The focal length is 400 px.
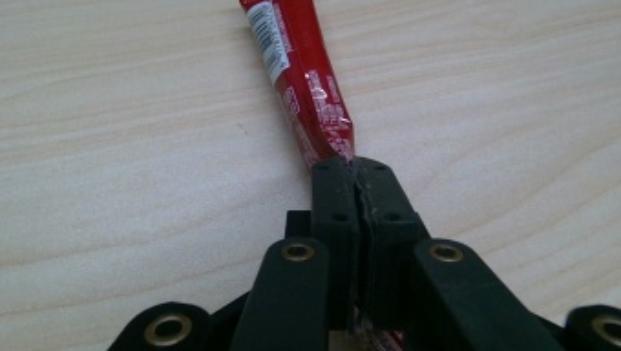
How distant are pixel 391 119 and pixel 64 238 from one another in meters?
0.111

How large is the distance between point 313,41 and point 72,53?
9.2 centimetres

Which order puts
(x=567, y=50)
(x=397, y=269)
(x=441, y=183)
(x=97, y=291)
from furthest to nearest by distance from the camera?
(x=567, y=50) → (x=441, y=183) → (x=97, y=291) → (x=397, y=269)

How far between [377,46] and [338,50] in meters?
0.016

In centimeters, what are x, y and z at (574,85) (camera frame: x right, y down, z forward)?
(10.3, -3.5, 15.3)

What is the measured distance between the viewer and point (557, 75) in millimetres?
154

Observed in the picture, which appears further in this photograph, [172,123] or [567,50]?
[567,50]

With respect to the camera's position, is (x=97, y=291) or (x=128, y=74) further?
(x=128, y=74)

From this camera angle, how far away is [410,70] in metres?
0.151

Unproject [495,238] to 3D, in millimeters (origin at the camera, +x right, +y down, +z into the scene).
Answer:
(58, 20, 123)

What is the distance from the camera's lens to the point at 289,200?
125 millimetres

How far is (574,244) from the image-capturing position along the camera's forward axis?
0.124 m

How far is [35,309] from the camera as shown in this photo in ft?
0.351

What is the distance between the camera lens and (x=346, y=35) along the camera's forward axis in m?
0.157

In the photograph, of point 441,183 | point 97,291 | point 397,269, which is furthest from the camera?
point 441,183

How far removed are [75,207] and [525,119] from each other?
6.10 inches

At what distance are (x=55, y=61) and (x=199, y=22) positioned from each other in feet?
0.177

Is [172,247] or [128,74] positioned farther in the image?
[128,74]

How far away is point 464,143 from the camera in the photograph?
13.8cm

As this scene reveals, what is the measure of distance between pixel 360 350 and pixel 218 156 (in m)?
0.074

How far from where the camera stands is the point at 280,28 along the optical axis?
0.123m

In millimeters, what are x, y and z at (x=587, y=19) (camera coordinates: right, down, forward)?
(120, -68, 169)

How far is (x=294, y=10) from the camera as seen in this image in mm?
126
